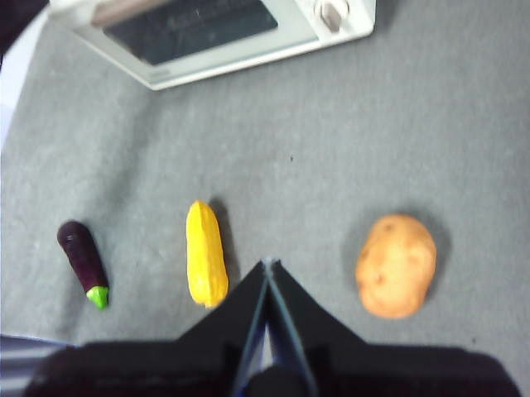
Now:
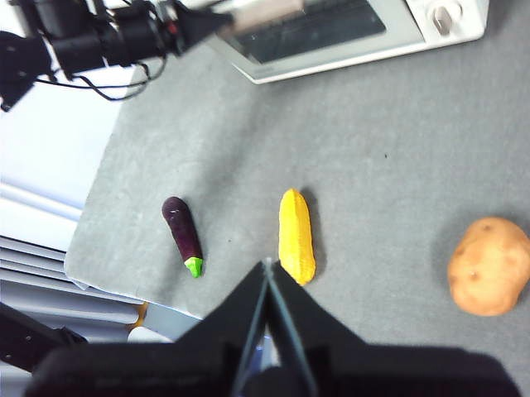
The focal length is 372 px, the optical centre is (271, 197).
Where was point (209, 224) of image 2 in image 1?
[113, 247]
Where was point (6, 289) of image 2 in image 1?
out of view
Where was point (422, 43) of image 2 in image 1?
[316, 41]
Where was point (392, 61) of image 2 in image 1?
[291, 61]
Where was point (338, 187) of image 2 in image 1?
[247, 195]
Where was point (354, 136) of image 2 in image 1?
[260, 139]
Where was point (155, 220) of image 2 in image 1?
[54, 248]
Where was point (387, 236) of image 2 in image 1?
[299, 243]
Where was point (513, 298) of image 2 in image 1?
[419, 298]
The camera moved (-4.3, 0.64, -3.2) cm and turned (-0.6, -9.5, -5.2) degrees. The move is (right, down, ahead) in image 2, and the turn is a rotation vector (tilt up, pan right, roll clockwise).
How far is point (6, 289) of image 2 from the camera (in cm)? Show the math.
In image 1: out of view, so can't triangulate
Depth by eye: about 149.8 cm
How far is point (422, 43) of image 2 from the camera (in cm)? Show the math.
In image 1: (316, 41)
Lens distortion: small
With the camera's turn undone = (316, 41) rotated by (0.6, 9.5, 5.2) degrees = (396, 38)
Parallax in x = 396 - 422 = -26 px
Pixels from centre = 396 - 271 = 125 px
Depth = (focal length * move right - pixels from centre * move ahead) / parallax = (372 * (-4.3) - 125 * (-3.2)) / (-26) = (-1599.6 - (-400)) / (-26) = -1199.6 / (-26) = 46.1 cm
